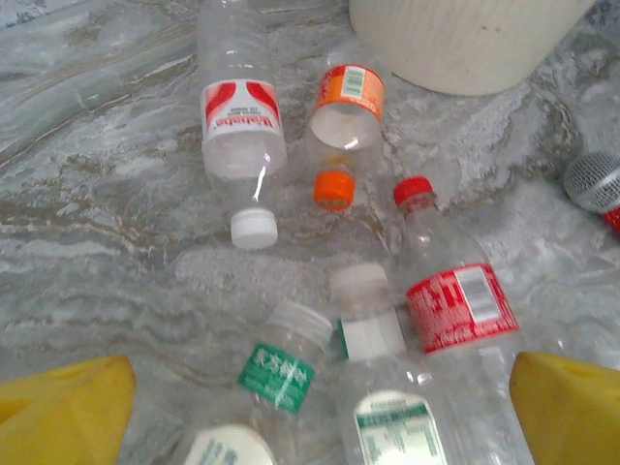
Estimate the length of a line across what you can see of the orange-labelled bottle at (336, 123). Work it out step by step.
Real size: about 5.6 cm
Opposite edges: (309, 123), (380, 125)
Apparent size = sqrt((380 - 309)^2 + (125 - 123)^2) = 71 px
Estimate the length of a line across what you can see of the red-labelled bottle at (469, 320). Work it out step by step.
Real size: about 5.8 cm
Opposite edges: (422, 339), (509, 305)
Apparent size = sqrt((509 - 422)^2 + (339 - 305)^2) = 93 px
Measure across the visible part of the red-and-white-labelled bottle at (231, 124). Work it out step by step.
Real size: about 5.7 cm
Opposite edges: (202, 126), (281, 122)
Apparent size = sqrt((281 - 202)^2 + (126 - 122)^2) = 79 px
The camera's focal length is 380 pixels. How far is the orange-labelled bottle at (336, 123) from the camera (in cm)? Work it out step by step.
Depth = focal length * real size / apparent size = 380 * 5.6 / 71 = 30.0 cm
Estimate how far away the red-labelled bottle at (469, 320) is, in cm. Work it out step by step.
Depth = focal length * real size / apparent size = 380 * 5.8 / 93 = 23.7 cm
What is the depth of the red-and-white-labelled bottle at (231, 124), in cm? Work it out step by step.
Depth = focal length * real size / apparent size = 380 * 5.7 / 79 = 27.4 cm
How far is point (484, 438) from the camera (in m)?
0.255
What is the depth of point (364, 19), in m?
0.376
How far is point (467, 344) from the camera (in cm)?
22.6
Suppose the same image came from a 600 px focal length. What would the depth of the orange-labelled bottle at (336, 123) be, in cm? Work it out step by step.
Depth = focal length * real size / apparent size = 600 * 5.6 / 71 = 47.3 cm
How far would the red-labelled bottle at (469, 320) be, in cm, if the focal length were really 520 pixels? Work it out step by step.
Depth = focal length * real size / apparent size = 520 * 5.8 / 93 = 32.4 cm
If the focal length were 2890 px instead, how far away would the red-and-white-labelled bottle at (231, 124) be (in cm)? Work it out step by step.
Depth = focal length * real size / apparent size = 2890 * 5.7 / 79 = 208.5 cm
